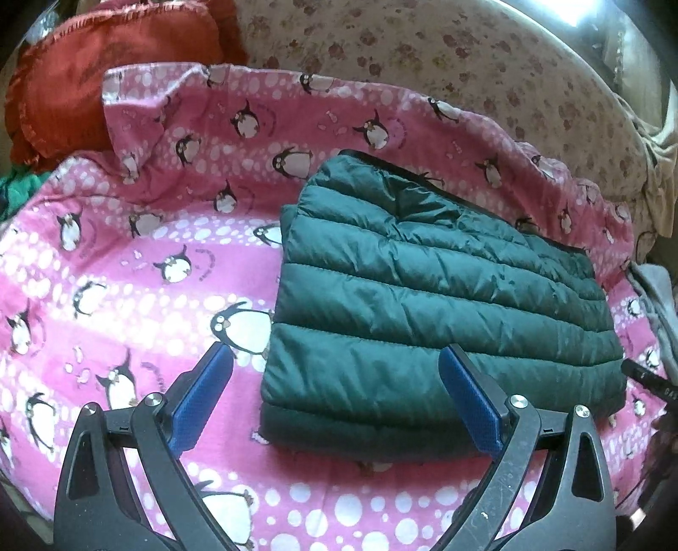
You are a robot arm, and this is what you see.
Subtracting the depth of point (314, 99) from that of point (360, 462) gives -15.1 centimeters.
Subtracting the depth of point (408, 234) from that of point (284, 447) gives -5.8 centimeters.
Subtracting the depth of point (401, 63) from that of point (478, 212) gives -5.5 centimeters.
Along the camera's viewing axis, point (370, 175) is 21.8 centimeters out.
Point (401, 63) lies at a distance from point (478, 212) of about 27.0 centimeters.
